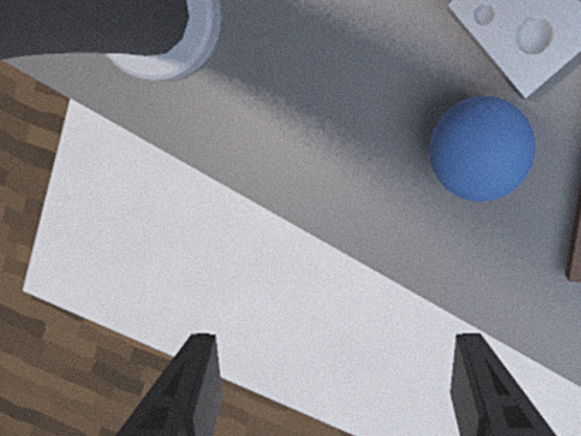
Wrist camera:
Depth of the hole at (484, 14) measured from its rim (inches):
0.4 in
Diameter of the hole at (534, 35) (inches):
0.9 in
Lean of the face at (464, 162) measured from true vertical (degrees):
68 deg
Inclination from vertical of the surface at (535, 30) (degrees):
90 deg
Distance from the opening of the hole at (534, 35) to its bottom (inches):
0.4 in
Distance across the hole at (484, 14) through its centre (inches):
0.5 in
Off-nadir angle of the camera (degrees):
17 deg
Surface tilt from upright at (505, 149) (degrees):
67 deg
